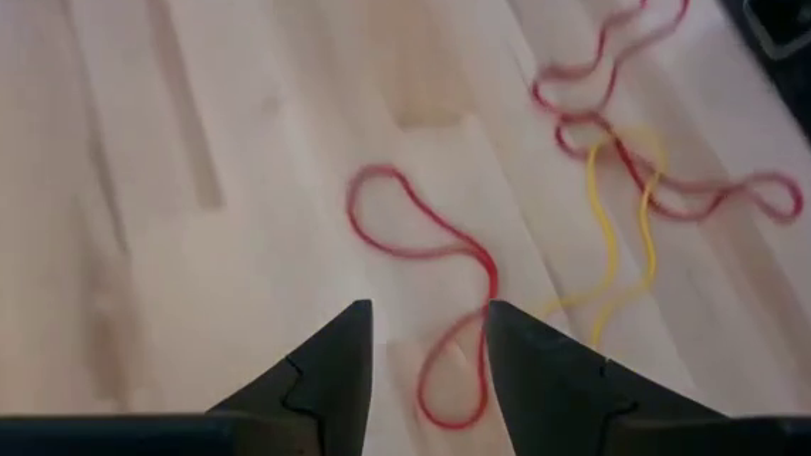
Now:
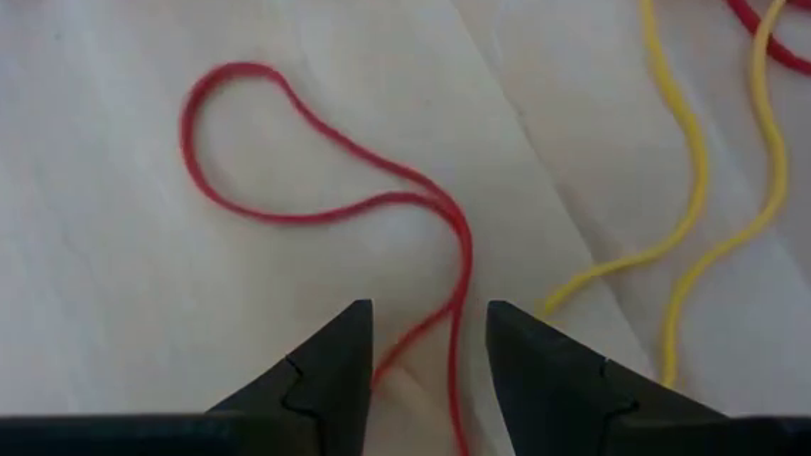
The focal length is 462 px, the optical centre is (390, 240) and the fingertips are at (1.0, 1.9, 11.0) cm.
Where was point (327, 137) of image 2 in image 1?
[423, 211]
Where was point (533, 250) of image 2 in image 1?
[527, 288]
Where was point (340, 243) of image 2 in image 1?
[428, 272]
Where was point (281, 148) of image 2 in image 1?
[399, 214]
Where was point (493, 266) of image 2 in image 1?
[507, 293]
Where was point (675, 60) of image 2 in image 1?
[603, 199]
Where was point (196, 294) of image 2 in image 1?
[349, 289]
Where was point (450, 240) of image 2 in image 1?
[485, 277]
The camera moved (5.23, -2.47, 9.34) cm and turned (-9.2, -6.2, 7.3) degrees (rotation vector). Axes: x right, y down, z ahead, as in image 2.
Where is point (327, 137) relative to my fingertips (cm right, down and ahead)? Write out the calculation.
Match in image 1: (423, 211)
Lens distortion: small
With the camera's turn undone = (423, 211) rotated by (9.2, 6.2, -7.3) degrees = (466, 127)
Shift in x = 466 - 327 = 139 px
Pixels from centre = 466 - 390 = 76 px
Depth = (focal length * move right - pixels from centre * move ahead) / shift = (462 * 5.23 - 76 * 9.34) / 139 = (2416.26 - 709.84) / 139 = 1706.42 / 139 = 12.3 cm
Right of the camera = (x - centre x) * depth / focal length = (327 - 390) * 12.3 / 462 = -1.7 cm
Down from the camera = (y - centre y) * depth / focal length = (137 - 240) * 12.3 / 462 = -2.7 cm
From the fingertips = (right, down, depth) - fingertips = (-1.7, -2.7, 12.3) - (1.0, 1.9, 11.0) = (-2.7, -4.6, 1.3) cm
Between the fingers? no
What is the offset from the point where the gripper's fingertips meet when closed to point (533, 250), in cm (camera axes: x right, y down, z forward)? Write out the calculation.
Match in image 1: (527, 288)
Lens distortion: small
With the camera's turn undone = (527, 288) rotated by (9.2, 6.2, -7.3) degrees = (584, 192)
Shift in y = 192 - 250 = -58 px
Pixels from centre = 192 - 240 = -48 px
Depth = (focal length * move down - pixels from centre * move ahead) / shift = (462 * (-2.47) - (-48) * 9.34) / (-58) = (-1141.14 - (-448.32)) / (-58) = -692.82 / (-58) = 11.9 cm
Right of the camera = (x - centre x) * depth / focal length = (533 - 390) * 11.9 / 462 = 3.7 cm
Down from the camera = (y - centre y) * depth / focal length = (250 - 240) * 11.9 / 462 = 0.3 cm
From the fingertips = (right, down, depth) - fingertips = (3.7, 0.3, 11.9) - (1.0, 1.9, 11.0) = (2.7, -1.6, 0.9) cm
Between the fingers? maybe
